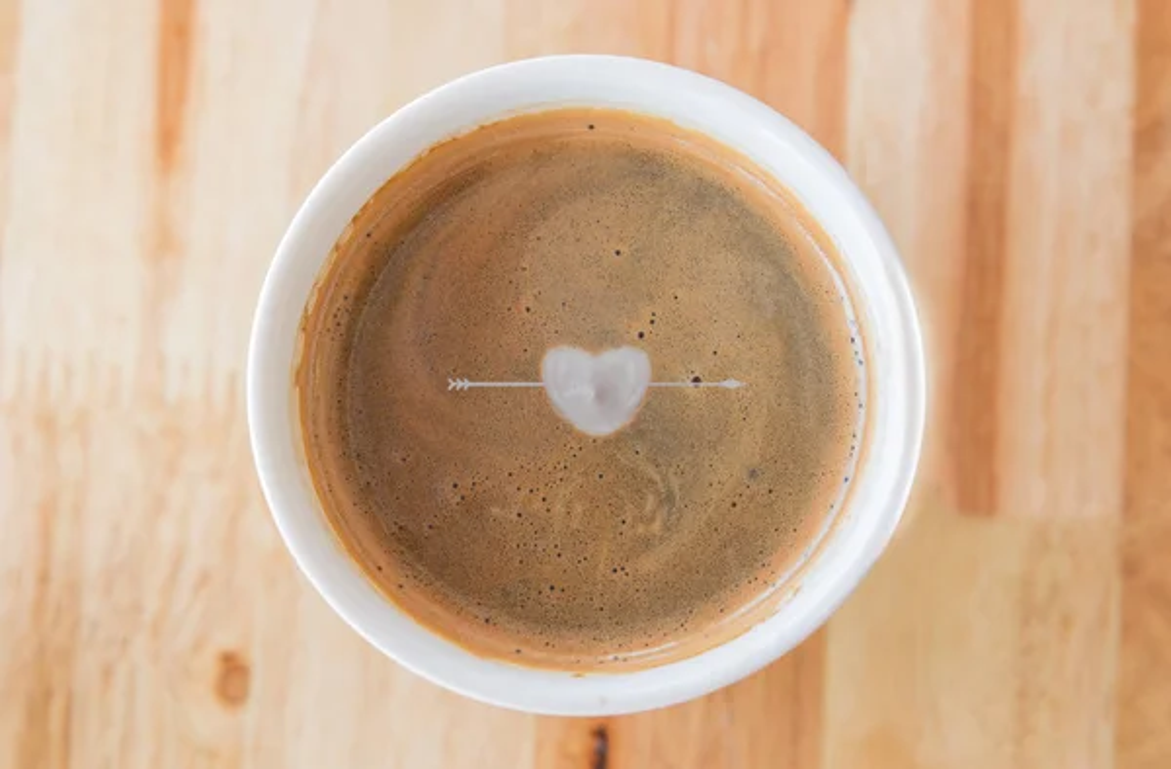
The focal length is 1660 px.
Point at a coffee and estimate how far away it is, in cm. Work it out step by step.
Location: (500, 438)
Endpoints: (309, 465), (847, 313)
Size in the image = sqrt((847 - 309)**2 + (465 - 313)**2) = 559 px
Real size ~ 7.9 cm
Depth = focal length * real size / size in the image = 1660 * 7.9 / 559 = 23.5 cm
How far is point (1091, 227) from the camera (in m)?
0.237
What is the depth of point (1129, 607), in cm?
23.7
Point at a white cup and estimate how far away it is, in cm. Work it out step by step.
Location: (734, 133)
Endpoints: (248, 385), (922, 367)
Size in the image = sqrt((922 - 248)**2 + (385 - 367)**2) = 674 px
Real size ~ 8.6 cm
Depth = focal length * real size / size in the image = 1660 * 8.6 / 674 = 21.2 cm
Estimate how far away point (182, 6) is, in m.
0.237
